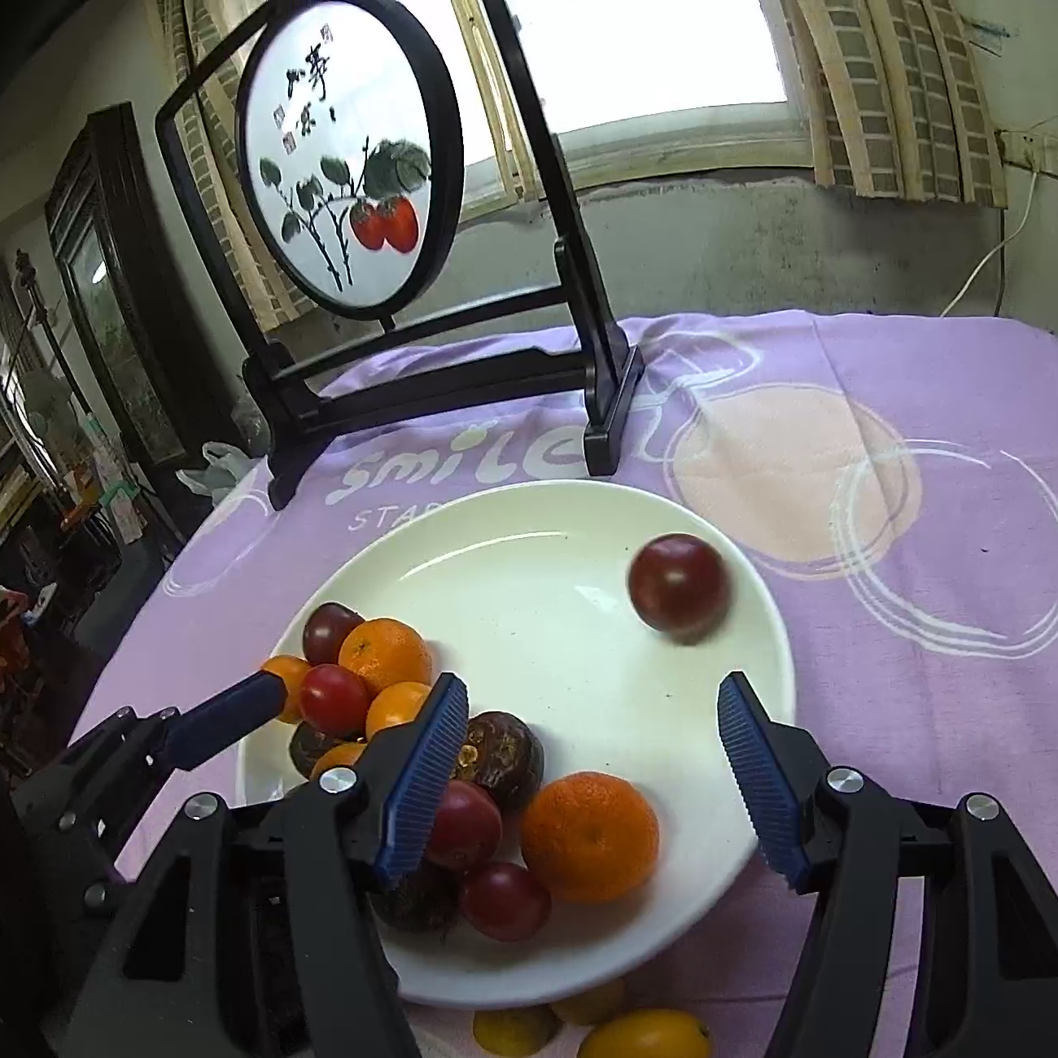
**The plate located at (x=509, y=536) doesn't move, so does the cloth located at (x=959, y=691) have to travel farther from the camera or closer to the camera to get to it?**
farther

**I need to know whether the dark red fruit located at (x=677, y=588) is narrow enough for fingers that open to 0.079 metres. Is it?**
yes

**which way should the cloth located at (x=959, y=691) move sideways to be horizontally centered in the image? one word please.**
left

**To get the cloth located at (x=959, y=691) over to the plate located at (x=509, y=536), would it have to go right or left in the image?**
left

